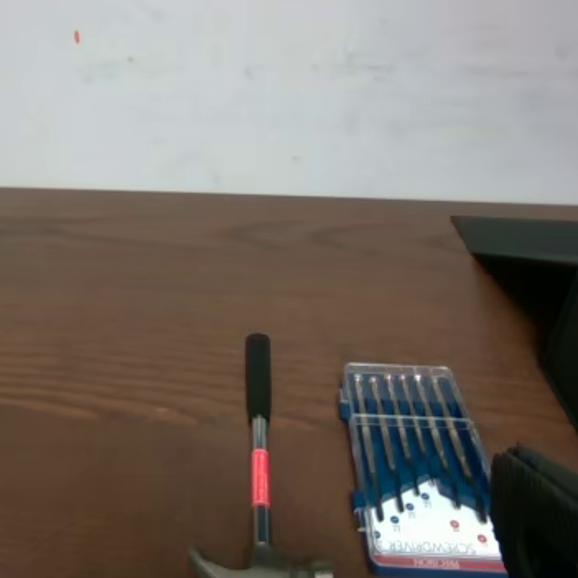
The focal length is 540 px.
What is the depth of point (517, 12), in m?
0.49
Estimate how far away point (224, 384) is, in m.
0.35
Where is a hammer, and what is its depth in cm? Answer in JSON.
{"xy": [264, 552], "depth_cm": 24.1}
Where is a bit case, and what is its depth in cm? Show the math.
Position in the image: (420, 463)
Endpoints: (355, 480), (485, 459)
Size in the image = sqrt((485 - 355)^2 + (480 - 459)^2) = 132 px
True size: about 7.3 cm
Distance from the camera = focal length * true size / size in the image = 540 * 7.3 / 132 = 29.9 cm
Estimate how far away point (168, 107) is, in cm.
56.7
